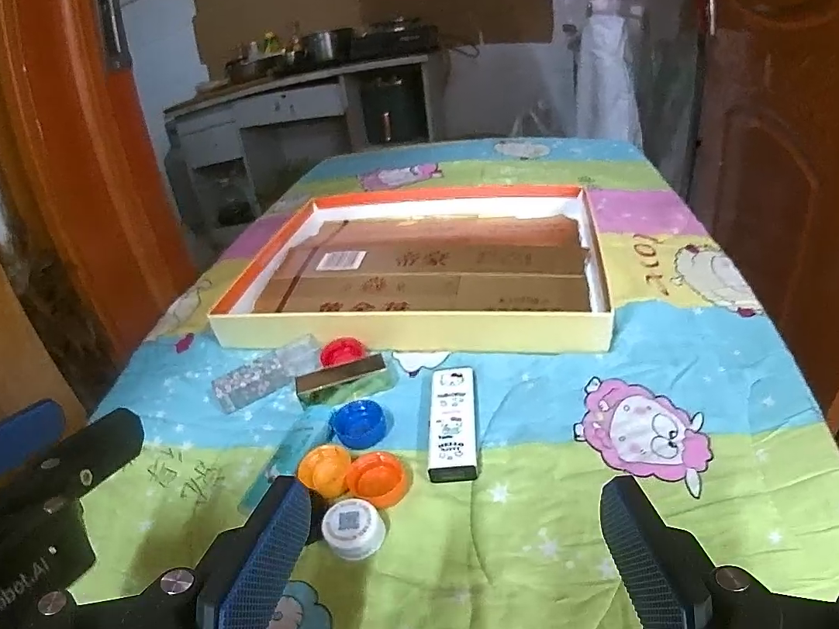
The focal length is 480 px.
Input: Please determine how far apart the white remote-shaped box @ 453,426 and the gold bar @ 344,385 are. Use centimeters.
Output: approx. 7.8 centimeters
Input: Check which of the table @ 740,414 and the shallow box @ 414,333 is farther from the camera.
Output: the shallow box
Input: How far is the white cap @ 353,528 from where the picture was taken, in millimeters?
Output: approx. 213 millimeters
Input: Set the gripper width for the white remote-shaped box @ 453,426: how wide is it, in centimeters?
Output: approx. 2.7 centimeters
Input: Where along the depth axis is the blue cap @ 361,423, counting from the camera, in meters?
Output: approx. 0.276 meters
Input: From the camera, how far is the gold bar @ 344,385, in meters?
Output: approx. 0.292 meters
